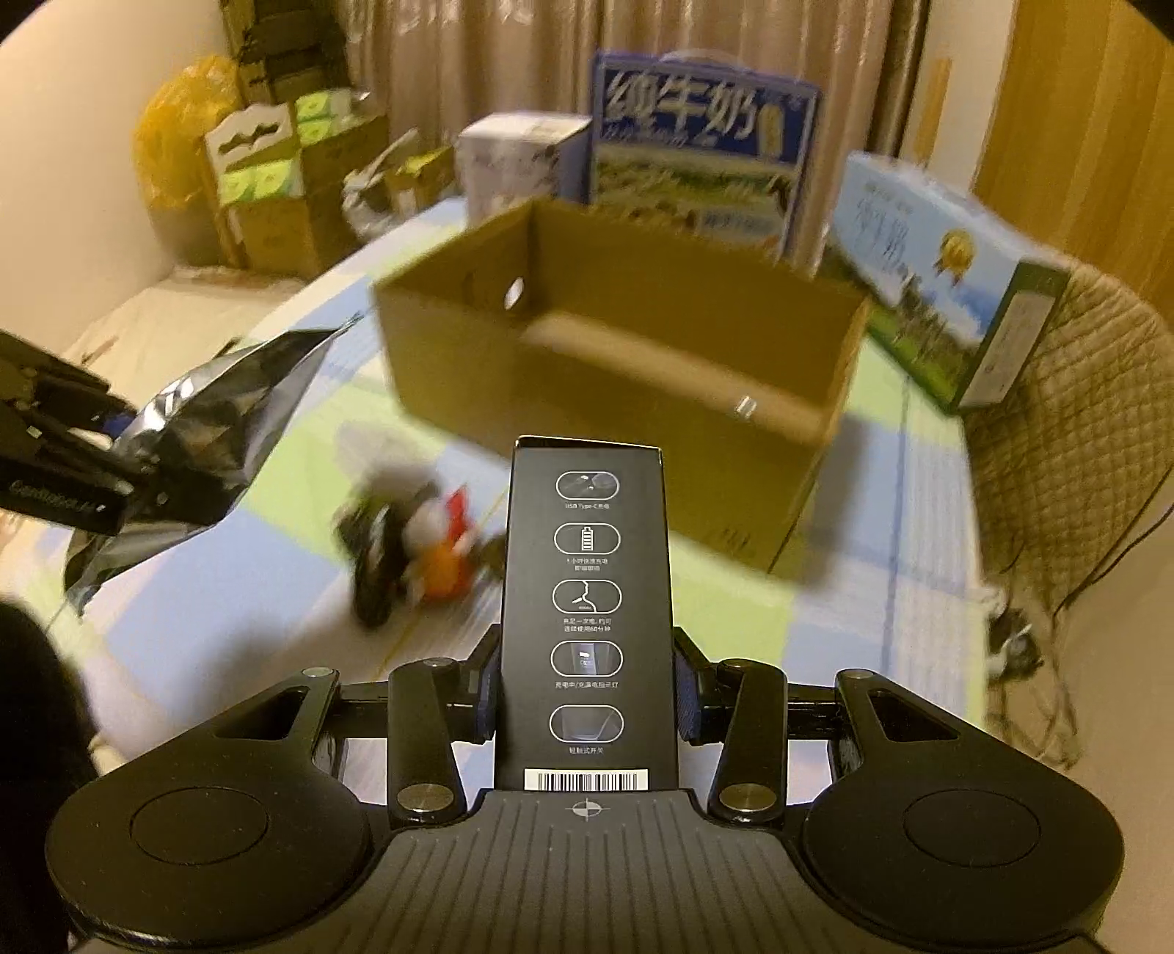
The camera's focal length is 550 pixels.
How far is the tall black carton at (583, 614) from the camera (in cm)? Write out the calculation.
Physical size ≈ 3.7 cm
Edge pixels: (502, 614), (671, 614)
Apparent size = 671 − 502 = 169 px
Distance = focal length × physical size / apparent size = 550 × 3.7 / 169 = 12.0 cm
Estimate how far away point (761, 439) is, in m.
0.283
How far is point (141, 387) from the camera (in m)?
0.906
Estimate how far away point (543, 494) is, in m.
0.132
